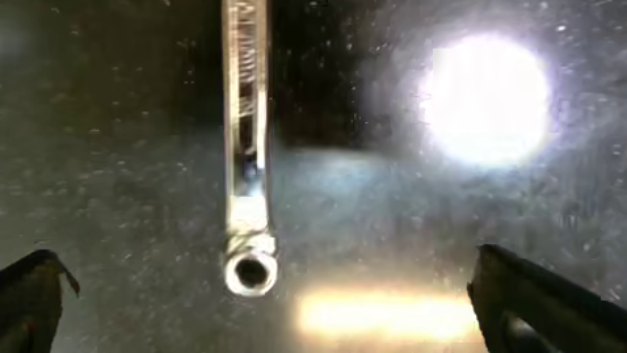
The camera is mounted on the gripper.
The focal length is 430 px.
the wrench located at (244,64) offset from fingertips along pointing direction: 2 in.
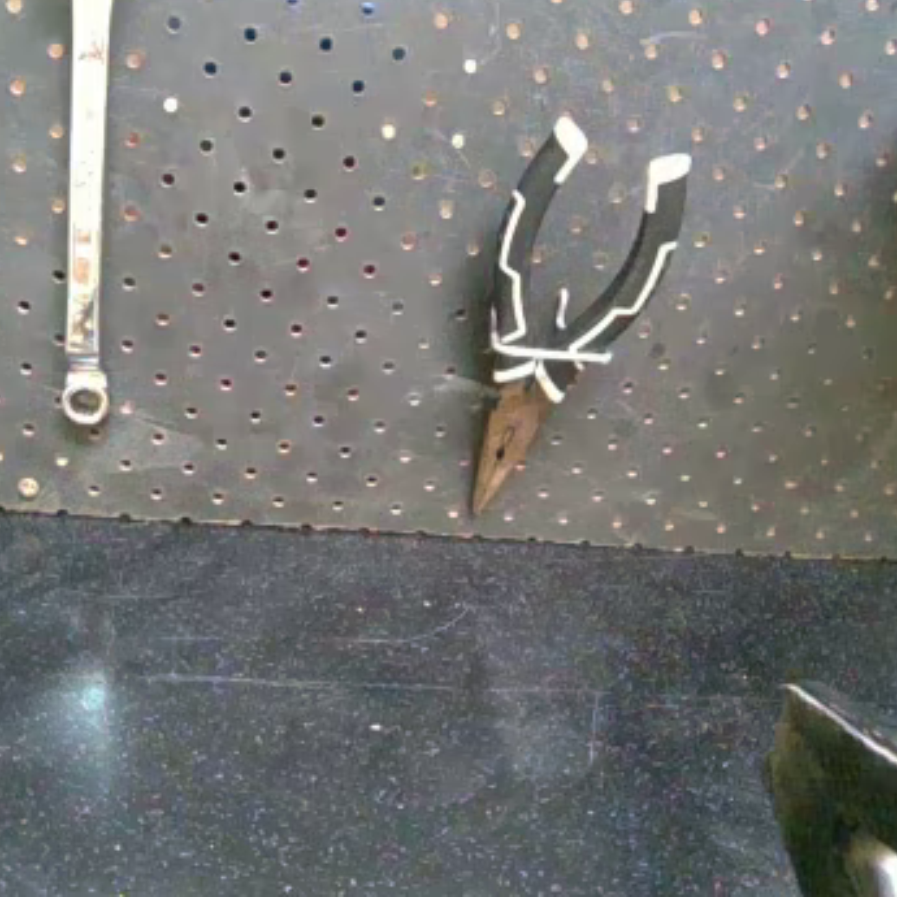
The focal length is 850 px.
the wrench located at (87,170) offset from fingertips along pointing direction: 9 in.
